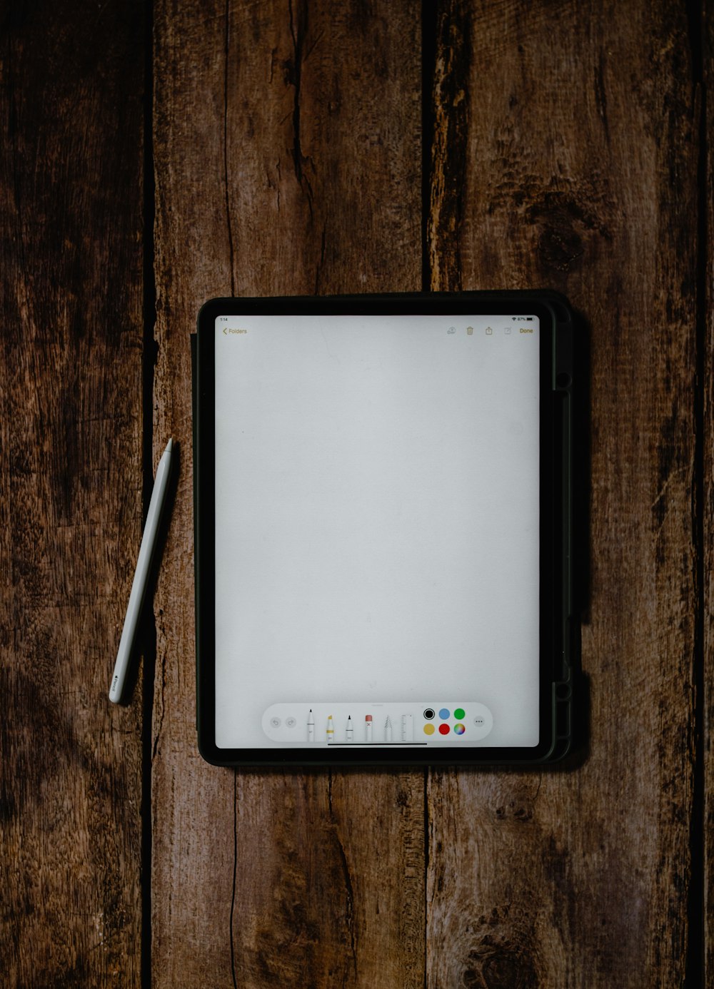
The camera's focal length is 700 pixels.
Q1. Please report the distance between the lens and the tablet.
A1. around 42.0cm

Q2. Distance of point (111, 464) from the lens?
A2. around 43.6cm

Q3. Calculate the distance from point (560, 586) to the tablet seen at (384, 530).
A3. around 11.2cm

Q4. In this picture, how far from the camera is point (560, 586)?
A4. around 42.1cm

